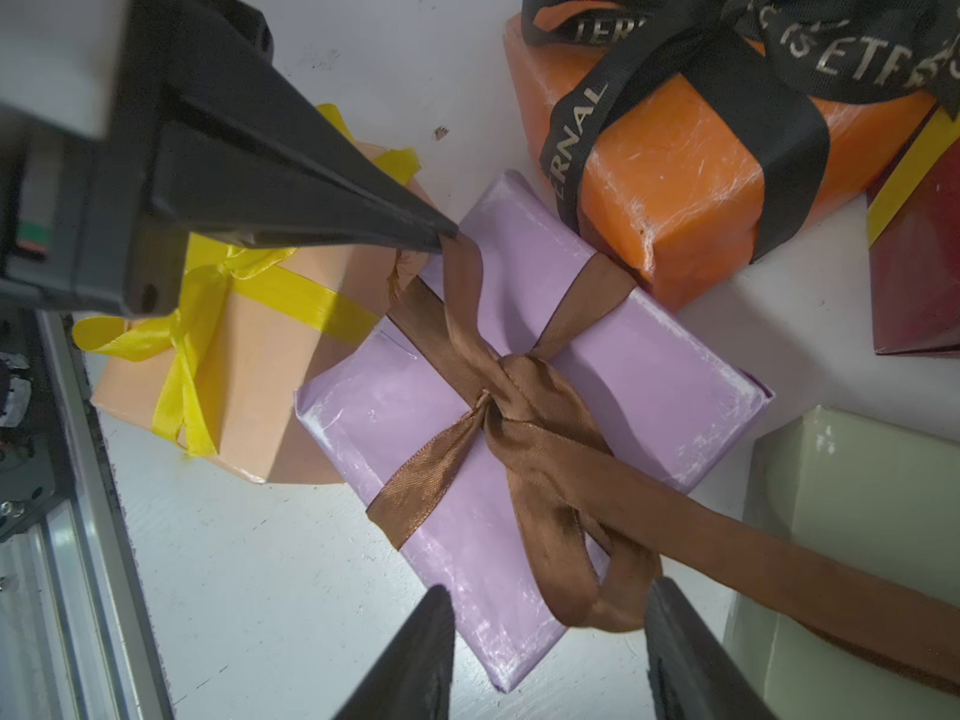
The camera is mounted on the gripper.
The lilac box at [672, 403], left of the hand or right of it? right
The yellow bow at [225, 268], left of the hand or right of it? left
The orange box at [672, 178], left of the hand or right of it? right
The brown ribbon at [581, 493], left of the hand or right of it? right
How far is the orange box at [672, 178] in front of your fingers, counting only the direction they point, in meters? approximately 0.113 meters
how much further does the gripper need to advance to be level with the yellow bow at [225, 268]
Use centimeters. approximately 14.6 centimeters
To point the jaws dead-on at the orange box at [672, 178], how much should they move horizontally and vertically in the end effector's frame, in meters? 0.062 meters right / 0.080 meters up
